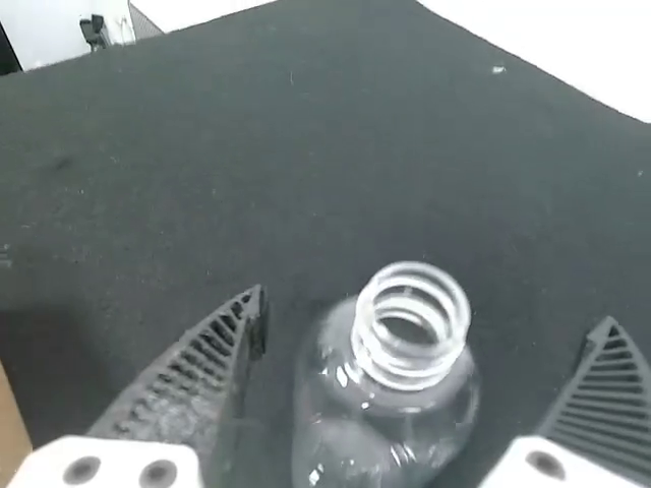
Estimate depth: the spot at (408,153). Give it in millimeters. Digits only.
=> 271
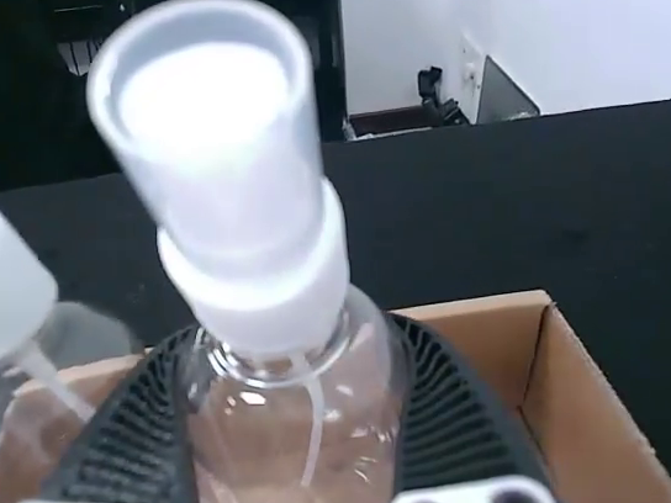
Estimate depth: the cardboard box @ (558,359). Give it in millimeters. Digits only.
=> 160
